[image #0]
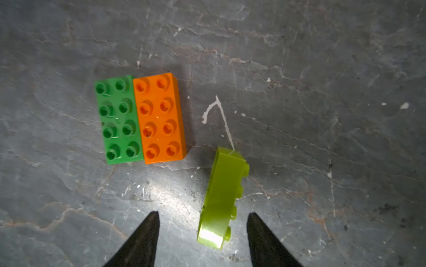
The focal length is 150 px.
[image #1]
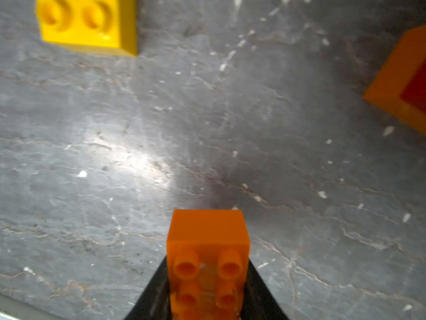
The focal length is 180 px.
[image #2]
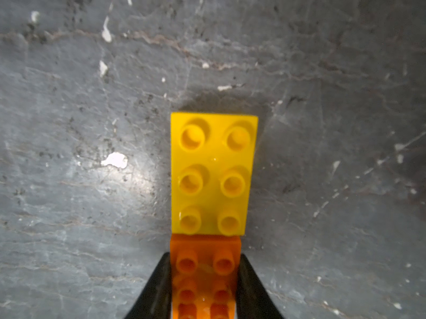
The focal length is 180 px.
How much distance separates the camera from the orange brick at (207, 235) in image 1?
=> 72 mm.
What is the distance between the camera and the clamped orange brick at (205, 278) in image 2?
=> 82 mm.
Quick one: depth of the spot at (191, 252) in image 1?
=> 69 mm.
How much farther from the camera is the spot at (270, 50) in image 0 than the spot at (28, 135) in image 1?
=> 22 mm.
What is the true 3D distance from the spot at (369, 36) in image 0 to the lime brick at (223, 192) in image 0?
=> 163 mm.
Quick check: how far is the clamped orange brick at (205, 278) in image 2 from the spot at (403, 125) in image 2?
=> 116 mm.
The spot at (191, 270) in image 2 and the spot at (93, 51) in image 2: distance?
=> 97 mm.
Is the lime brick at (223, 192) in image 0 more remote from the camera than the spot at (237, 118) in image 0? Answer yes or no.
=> No.
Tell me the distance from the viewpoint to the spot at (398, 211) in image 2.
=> 102 mm.
